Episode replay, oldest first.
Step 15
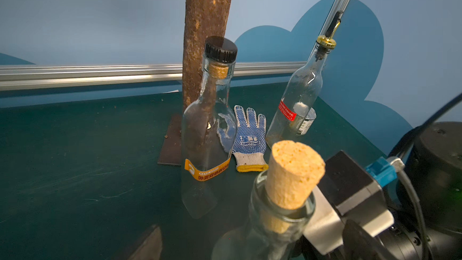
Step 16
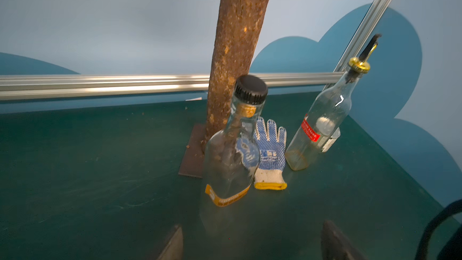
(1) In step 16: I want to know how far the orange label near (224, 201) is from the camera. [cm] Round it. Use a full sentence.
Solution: The z-distance from the camera to the orange label near (224, 201) is 22 cm.
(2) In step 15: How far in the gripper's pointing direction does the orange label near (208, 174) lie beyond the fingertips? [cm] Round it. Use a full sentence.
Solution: Moving straight along its axis, the tool tip reaches the level of the orange label near (208, 174) after 11 cm.
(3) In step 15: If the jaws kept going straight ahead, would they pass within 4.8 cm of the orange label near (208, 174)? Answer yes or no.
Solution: No
